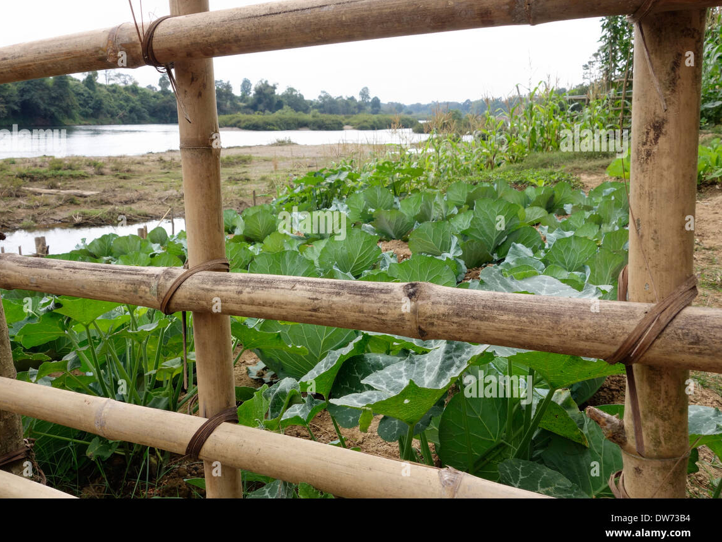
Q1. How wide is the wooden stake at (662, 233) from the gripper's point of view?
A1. Around 7.6 centimetres

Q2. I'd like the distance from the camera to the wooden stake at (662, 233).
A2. Around 85.4 centimetres

